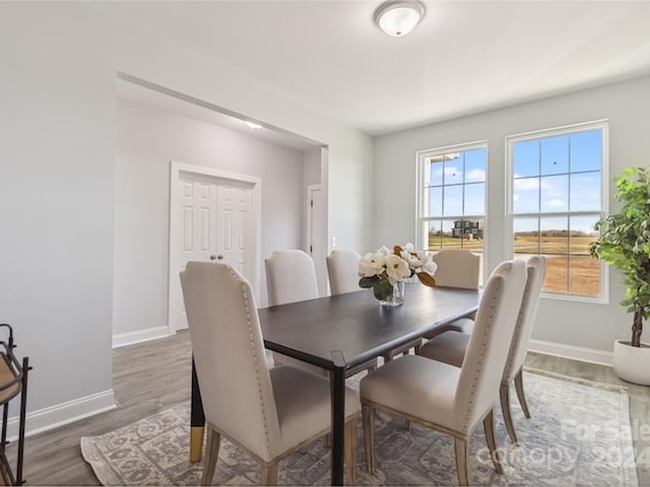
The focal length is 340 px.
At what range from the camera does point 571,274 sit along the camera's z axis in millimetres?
3370

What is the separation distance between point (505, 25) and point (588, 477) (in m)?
2.62

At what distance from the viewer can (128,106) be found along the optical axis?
3396 mm

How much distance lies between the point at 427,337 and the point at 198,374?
1713 millimetres

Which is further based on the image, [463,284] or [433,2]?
[463,284]

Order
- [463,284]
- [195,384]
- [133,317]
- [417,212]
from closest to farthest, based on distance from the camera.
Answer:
1. [195,384]
2. [463,284]
3. [133,317]
4. [417,212]

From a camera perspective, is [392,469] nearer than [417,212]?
Yes

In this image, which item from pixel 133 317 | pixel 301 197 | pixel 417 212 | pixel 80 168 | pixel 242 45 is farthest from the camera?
pixel 301 197

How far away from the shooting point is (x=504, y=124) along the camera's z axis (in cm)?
369

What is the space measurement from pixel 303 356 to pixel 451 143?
11.9 ft

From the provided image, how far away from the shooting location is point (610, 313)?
10.3ft

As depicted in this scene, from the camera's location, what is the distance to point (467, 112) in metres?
3.80

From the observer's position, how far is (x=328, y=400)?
1375 millimetres

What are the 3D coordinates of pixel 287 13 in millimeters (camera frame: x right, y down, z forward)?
(-242, -1462, 2129)

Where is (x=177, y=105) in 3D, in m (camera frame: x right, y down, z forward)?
(-1.57, -1.47, 3.54)

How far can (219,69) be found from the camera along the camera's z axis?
2.72 m

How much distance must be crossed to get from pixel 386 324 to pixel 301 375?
46cm

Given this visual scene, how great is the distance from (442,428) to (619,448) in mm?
1224

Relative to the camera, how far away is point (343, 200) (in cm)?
416

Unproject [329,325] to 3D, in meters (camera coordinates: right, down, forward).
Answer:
(0.02, 0.38, 1.56)

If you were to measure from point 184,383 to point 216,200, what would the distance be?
7.85ft

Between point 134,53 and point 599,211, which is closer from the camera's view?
point 134,53

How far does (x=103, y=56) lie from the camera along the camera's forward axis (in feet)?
6.76
